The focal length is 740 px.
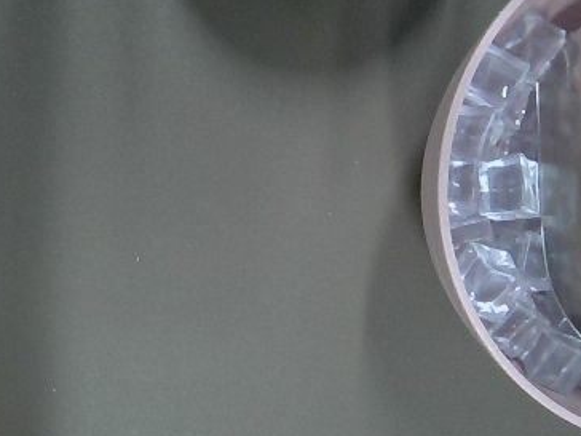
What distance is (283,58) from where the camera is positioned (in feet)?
1.166

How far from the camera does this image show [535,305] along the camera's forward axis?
0.310 meters

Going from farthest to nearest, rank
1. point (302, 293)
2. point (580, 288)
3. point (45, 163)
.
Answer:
1. point (302, 293)
2. point (45, 163)
3. point (580, 288)

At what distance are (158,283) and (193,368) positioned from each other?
4.4 cm

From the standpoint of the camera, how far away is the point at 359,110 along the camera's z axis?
362mm

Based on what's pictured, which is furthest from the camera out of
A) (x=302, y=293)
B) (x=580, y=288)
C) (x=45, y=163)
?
(x=302, y=293)

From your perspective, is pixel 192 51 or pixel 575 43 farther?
pixel 192 51

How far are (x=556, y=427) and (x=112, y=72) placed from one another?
28.0cm

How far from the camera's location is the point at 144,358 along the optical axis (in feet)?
1.131

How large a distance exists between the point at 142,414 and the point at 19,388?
0.059 meters

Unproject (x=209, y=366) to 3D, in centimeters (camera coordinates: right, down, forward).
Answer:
(-3.9, 7.1, 35.1)

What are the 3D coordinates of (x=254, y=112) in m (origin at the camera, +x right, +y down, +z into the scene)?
(-0.017, -0.050, 0.353)

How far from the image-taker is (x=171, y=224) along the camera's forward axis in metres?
0.347

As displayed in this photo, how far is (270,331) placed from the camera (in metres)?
0.356

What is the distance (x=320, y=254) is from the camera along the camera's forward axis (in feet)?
1.181

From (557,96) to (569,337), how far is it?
0.099m

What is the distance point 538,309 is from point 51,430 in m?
0.223

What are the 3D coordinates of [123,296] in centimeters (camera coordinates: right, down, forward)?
(-7.9, 3.7, 34.3)

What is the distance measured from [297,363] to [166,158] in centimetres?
11.7

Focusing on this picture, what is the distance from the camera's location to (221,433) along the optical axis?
352 millimetres

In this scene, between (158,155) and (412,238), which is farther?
(412,238)

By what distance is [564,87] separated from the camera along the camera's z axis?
0.320 m
